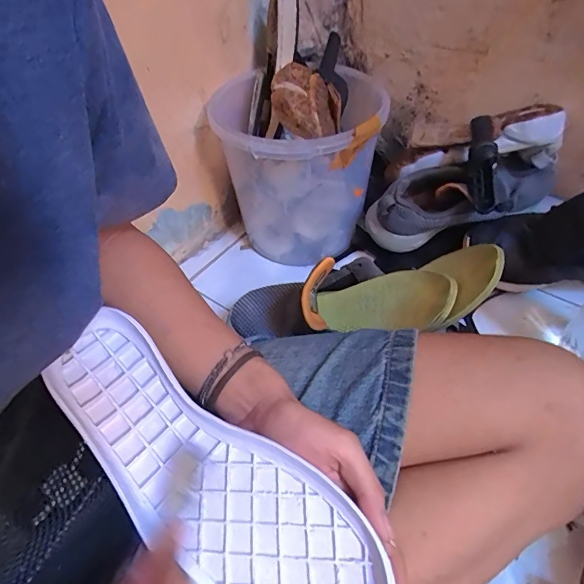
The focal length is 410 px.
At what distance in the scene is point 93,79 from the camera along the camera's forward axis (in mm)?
236

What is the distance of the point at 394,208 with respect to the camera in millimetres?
565

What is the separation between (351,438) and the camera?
10.53 inches

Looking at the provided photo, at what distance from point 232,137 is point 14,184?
0.359 metres

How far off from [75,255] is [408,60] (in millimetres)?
647

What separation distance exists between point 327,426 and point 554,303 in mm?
495

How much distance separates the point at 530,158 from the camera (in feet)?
1.987

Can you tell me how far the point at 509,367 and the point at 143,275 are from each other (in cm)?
30.6

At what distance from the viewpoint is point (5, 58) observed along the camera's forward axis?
18.9cm

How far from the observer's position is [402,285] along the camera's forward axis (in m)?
0.498

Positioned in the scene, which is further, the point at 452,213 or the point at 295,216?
the point at 295,216

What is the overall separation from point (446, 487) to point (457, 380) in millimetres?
76

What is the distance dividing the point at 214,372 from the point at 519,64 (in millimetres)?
613

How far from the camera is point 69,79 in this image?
219mm

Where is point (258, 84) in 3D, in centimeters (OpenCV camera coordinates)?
(-4.9, -30.9, 61.1)

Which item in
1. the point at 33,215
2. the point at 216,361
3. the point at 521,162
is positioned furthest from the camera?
the point at 521,162

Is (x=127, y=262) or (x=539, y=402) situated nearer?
(x=539, y=402)

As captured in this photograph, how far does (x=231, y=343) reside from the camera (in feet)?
1.091

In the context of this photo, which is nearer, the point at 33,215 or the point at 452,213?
the point at 33,215

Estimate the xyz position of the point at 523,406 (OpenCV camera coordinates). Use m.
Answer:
(0.161, 0.079, 0.286)

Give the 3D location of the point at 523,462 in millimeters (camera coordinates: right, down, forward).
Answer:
(156, 115, 277)

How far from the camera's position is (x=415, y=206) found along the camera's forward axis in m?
0.565

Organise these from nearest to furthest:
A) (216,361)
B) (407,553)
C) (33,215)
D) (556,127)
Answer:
1. (33,215)
2. (407,553)
3. (216,361)
4. (556,127)
